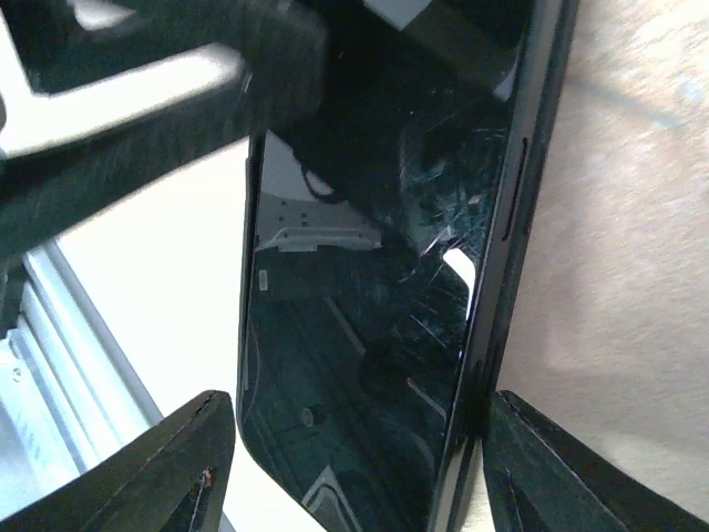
* **lens-to-point [44, 112] distance:** 22.7 cm
* **point [294, 276] depth estimate:** 11.4 cm
* **depth of point [137, 93]:** 17.4 cm
* **straight-line distance point [44, 112] to point [137, 93]:** 9.4 cm
* **range to point [235, 19]:** 6.8 cm
* **depth offset point [324, 420] relative to point [234, 122]:** 3.6 cm
